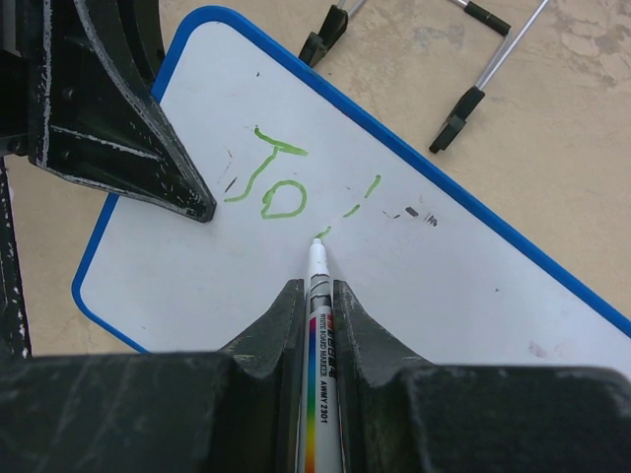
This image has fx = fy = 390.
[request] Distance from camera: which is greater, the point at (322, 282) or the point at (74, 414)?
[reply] The point at (322, 282).
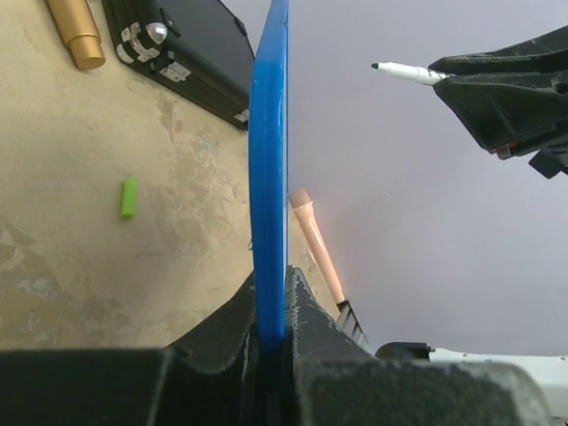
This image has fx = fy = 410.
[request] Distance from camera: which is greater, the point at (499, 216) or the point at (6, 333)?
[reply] The point at (499, 216).
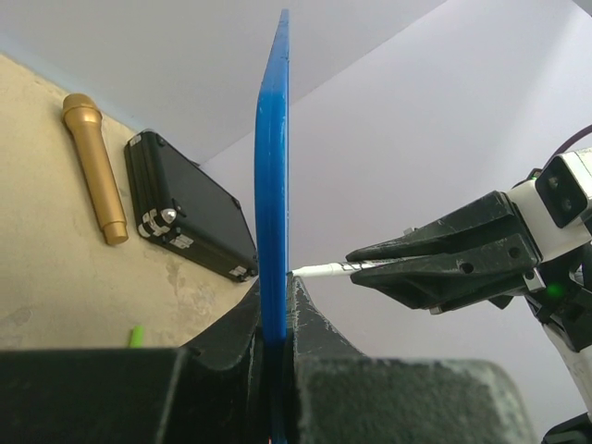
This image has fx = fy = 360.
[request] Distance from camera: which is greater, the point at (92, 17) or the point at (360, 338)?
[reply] The point at (360, 338).
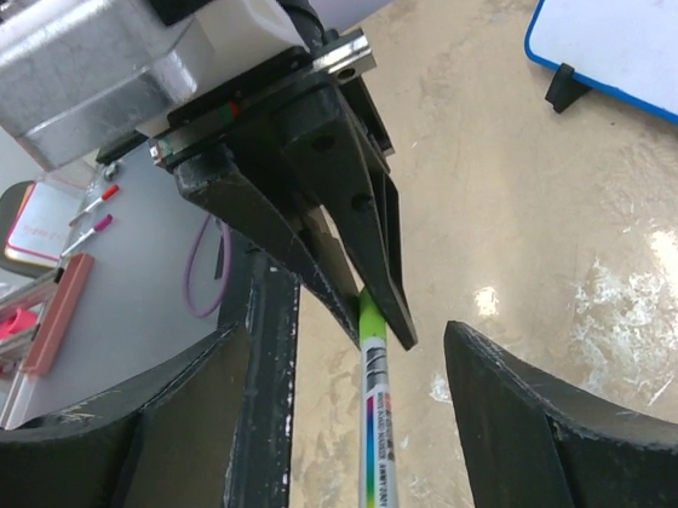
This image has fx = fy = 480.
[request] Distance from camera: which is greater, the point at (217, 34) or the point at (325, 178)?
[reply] The point at (325, 178).
